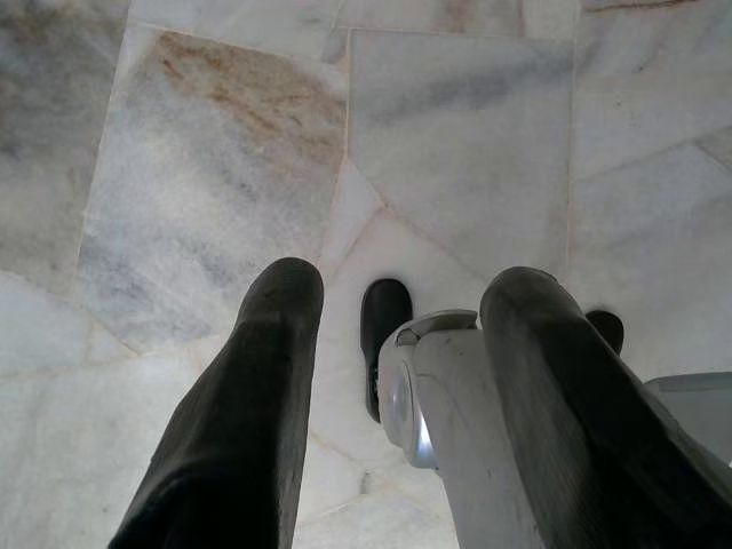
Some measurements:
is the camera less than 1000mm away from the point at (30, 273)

Yes

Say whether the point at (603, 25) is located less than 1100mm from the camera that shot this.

Yes

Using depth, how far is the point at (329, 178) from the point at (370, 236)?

Roughly 95mm

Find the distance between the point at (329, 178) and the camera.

Roughly 634mm

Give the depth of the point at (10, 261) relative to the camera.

Roughly 621mm

